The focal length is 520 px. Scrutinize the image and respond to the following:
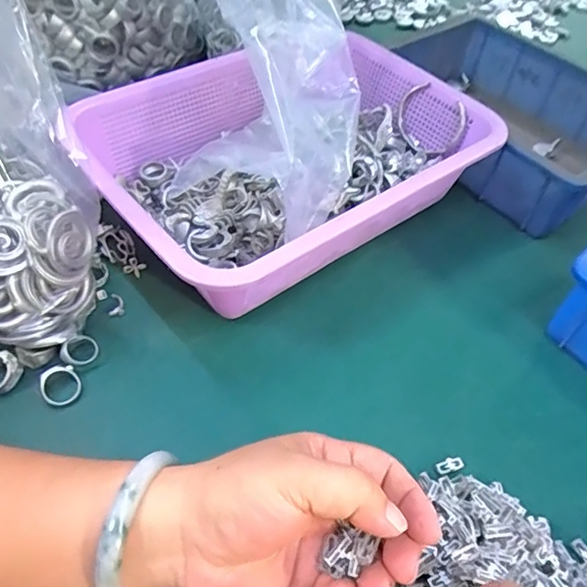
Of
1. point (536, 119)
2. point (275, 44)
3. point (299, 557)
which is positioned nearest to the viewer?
point (299, 557)

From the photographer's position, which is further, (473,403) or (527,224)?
(527,224)

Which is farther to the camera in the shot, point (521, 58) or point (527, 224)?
point (521, 58)

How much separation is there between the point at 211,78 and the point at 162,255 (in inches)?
8.49

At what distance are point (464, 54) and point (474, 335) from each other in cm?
37.0

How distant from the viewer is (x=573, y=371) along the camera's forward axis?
1.223 ft

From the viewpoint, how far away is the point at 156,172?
438 mm

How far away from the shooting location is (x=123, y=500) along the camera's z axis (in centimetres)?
21.6

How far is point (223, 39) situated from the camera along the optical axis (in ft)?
1.75

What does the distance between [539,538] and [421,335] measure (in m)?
0.15

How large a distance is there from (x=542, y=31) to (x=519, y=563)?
68.4 cm

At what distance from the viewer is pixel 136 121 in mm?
428

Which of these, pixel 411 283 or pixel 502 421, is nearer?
pixel 502 421

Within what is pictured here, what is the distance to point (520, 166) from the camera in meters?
0.43

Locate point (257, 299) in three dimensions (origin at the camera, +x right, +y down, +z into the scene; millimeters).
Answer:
(-25, 4, 362)

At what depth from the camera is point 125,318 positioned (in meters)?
0.37

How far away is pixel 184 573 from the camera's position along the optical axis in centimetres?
21.6

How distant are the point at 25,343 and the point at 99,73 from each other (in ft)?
0.98

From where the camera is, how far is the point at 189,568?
0.21 meters

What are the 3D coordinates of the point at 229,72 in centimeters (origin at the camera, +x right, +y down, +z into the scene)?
(-5.6, -19.2, 45.5)

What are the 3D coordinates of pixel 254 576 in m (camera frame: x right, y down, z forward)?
(-0.017, 0.122, 0.224)

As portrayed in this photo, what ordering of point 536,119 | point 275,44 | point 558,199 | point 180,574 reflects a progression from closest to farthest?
point 180,574 < point 275,44 < point 558,199 < point 536,119

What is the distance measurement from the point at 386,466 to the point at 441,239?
0.831ft
